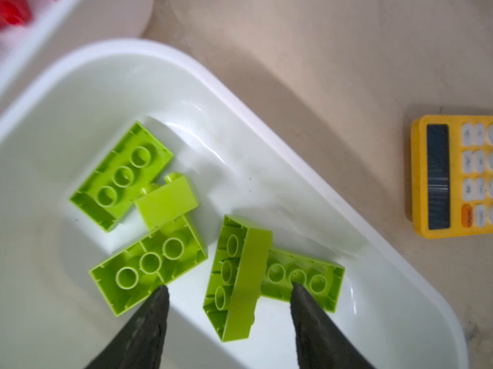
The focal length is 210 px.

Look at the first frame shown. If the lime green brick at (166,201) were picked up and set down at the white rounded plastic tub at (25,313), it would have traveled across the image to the left.
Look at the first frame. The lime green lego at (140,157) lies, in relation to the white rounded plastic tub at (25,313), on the right side of it in the image.
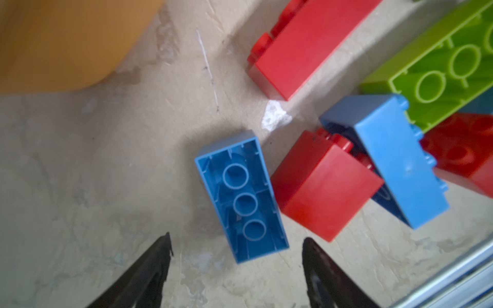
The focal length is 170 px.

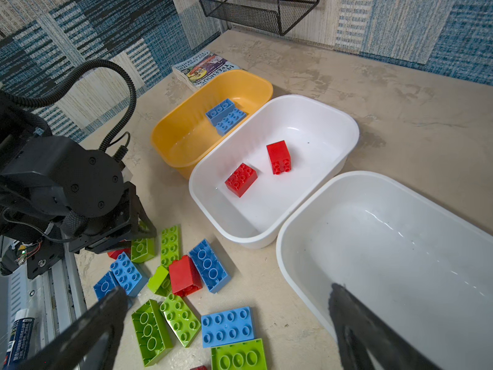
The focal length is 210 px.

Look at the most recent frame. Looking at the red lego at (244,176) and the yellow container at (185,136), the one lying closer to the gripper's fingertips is the red lego.
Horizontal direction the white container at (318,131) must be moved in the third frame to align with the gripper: left.
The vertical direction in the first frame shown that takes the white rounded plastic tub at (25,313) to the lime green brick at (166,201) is up.
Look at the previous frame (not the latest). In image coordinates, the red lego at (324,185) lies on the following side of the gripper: right.
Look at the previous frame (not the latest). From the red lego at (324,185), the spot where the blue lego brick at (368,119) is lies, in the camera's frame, 14mm to the right, 27mm up and 8mm back.
